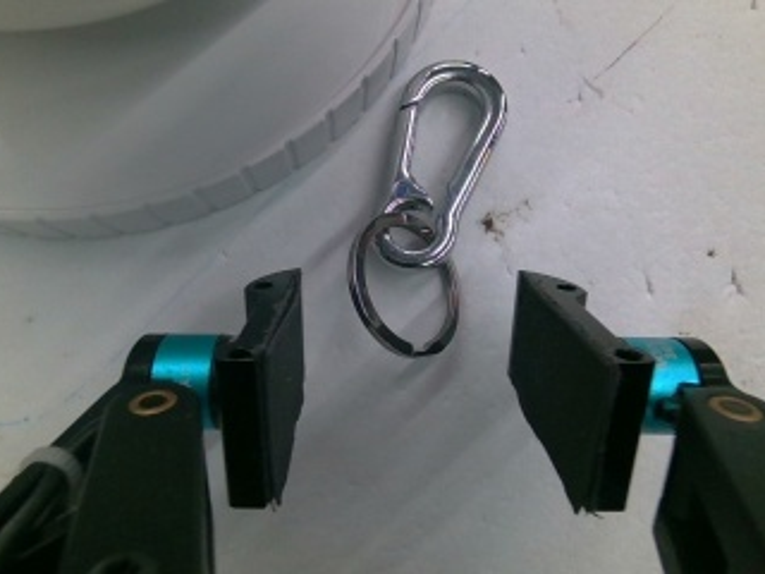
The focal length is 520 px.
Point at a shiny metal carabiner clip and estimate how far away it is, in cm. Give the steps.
Pixel: (457, 77)
Endpoints: (414, 266), (465, 62)
Apparent size = sqrt((465 - 414)^2 + (266 - 62)^2) = 210 px
Real size ≈ 4.8 cm
Distance from the camera = focal length * real size / apparent size = 520 * 4.8 / 210 = 11.9 cm
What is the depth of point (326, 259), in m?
0.11
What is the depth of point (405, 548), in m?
0.11
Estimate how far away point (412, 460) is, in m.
0.11
